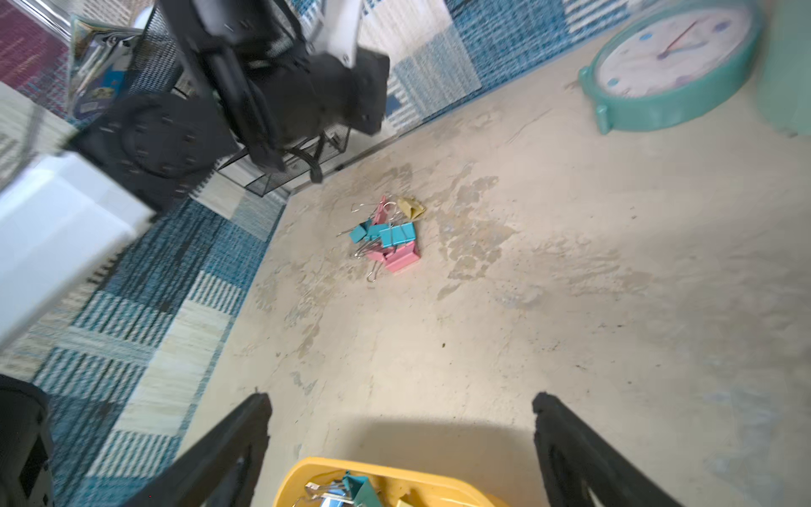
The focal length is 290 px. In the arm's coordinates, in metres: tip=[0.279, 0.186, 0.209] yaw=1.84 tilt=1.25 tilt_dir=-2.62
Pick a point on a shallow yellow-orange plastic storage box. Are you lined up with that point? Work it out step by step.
Shallow yellow-orange plastic storage box: at (306, 472)
Going straight down, the gripper lands at: (555, 470)
Offset right in the image ≈ -0.219 m
Offset up in the image ≈ 0.002 m
Image right, in the arm's axes = (cos(yaw), sin(yaw)) = (cos(1.84), sin(1.84)) = (-0.266, 0.964)
Image up, in the arm's axes = (-sin(yaw), cos(yaw)) = (-0.964, -0.266)
Move = offset right * image right + offset up * image up = -0.219 * (-0.266, 0.964) + 0.002 * (-0.964, -0.266) = (0.056, -0.212) m
Target = tip + move = (0.279, 0.186) + (0.056, -0.212) = (0.335, -0.026) m
Length of the move = sqrt(0.056^2 + (-0.212)^2) = 0.219 m
Lined up (within 0.02 m)? 0.219 >= 0.02, so no
